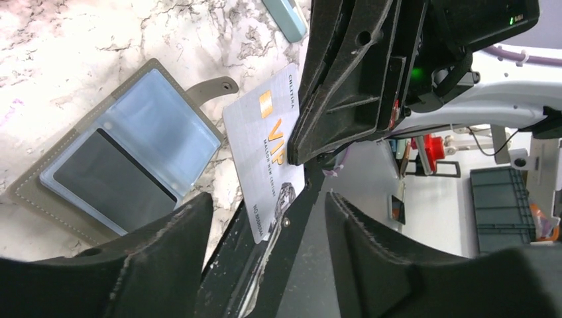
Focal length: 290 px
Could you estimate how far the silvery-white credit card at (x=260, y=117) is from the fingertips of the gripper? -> 43 millimetres
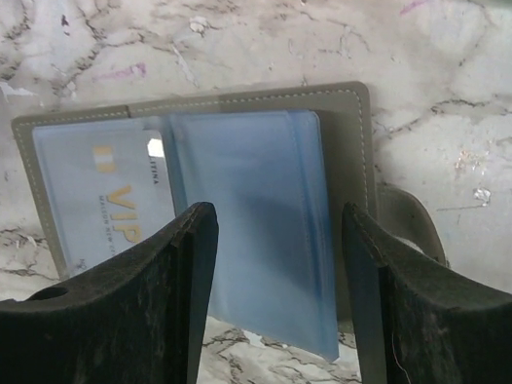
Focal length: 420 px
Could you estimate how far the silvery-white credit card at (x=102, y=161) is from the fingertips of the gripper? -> 85 millimetres
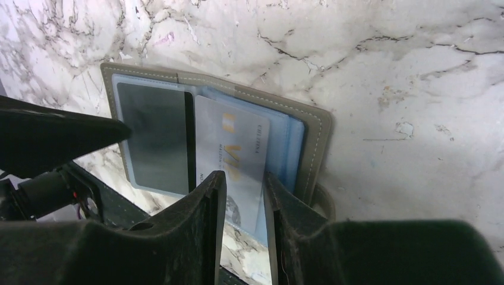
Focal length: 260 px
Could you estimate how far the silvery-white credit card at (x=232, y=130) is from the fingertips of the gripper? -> 28 millimetres
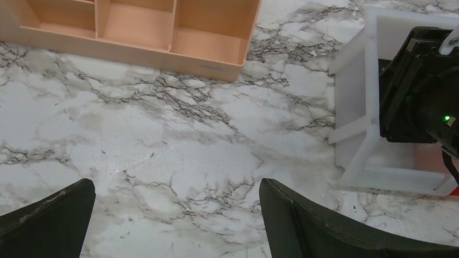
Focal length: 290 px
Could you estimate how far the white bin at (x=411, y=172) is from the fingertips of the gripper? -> 274 millimetres
